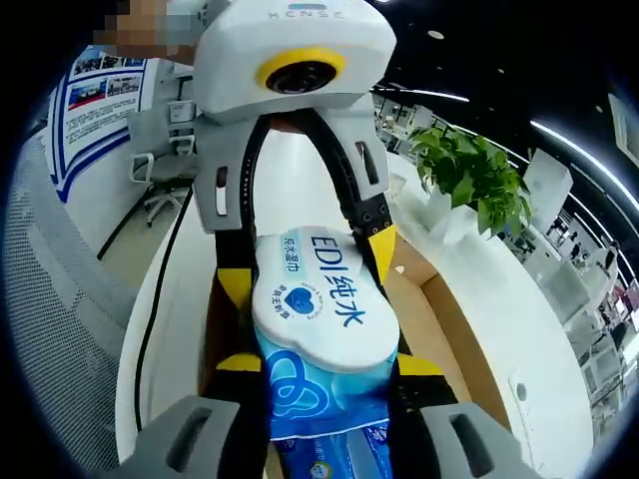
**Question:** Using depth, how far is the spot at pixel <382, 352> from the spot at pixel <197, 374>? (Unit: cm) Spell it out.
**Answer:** Nineteen centimetres

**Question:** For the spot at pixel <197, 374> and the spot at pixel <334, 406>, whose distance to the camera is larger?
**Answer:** The spot at pixel <197, 374>

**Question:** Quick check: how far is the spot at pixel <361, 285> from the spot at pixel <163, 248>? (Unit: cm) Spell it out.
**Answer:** Thirty-two centimetres

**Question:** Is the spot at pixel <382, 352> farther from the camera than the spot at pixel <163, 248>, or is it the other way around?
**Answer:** The spot at pixel <163, 248>

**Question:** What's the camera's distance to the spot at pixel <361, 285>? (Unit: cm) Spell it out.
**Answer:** Eleven centimetres

